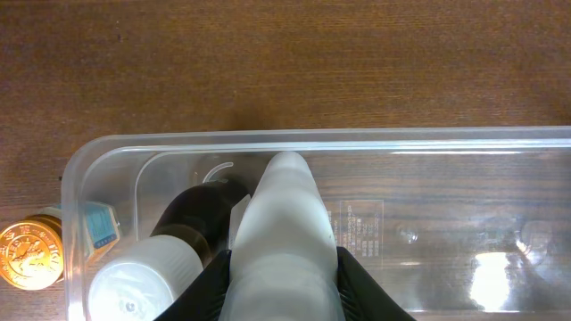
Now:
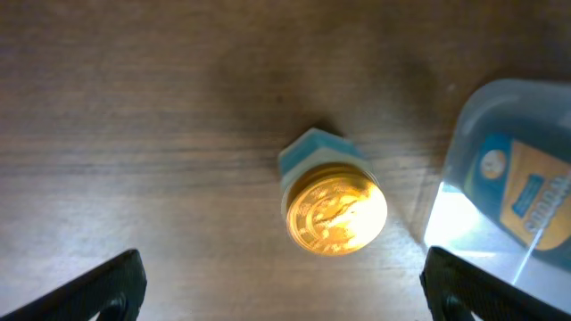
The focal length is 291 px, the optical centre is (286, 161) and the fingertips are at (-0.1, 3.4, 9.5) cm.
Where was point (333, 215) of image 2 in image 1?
[24, 252]
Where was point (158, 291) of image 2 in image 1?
out of view
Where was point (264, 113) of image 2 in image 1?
[51, 189]
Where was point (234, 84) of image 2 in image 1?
[28, 170]
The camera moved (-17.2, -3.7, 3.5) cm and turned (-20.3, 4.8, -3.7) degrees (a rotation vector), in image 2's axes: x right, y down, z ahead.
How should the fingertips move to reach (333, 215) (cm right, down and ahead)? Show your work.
Same point in image 1: (24, 252)
Lens distortion: small
Corrected for the turn = (24, 252) rotated by (20.3, -4.8, 3.7) degrees = (-15, 131)
Disparity in x = -15 - 333 = -348 px
Pixels from centre = -15 - 286 = -301 px
Depth = (focal length · move right - pixels from centre · move ahead) / disparity = (291 · (-17.2) - (-301) · 3.5) / (-348) = (-5005.2 - (-1053.5)) / (-348) = -3951.7 / (-348) = 11.4 cm
Right of the camera = (x - centre x) · depth / focal length = (333 - 286) · 11.4 / 291 = 1.8 cm
Down from the camera = (y - centre y) · depth / focal length = (215 - 161) · 11.4 / 291 = 2.1 cm
Offset = (right, down, depth) - fingertips = (1.8, 2.1, 11.4) - (-0.1, 3.4, 9.5) = (1.9, -1.3, 1.9) cm
Between the fingers? no
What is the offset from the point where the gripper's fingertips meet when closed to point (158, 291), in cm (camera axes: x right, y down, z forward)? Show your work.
Same point in image 1: out of view, so can't triangulate
Estimated depth ≈ 19.0 cm
Right of the camera ≈ -8.5 cm
Down from the camera ≈ 8.6 cm
Offset = (right, down, depth) - fingertips = (-8.5, 8.6, 19.0) - (-0.1, 3.4, 9.5) = (-8.4, 5.2, 9.5) cm
Between the fingers? no
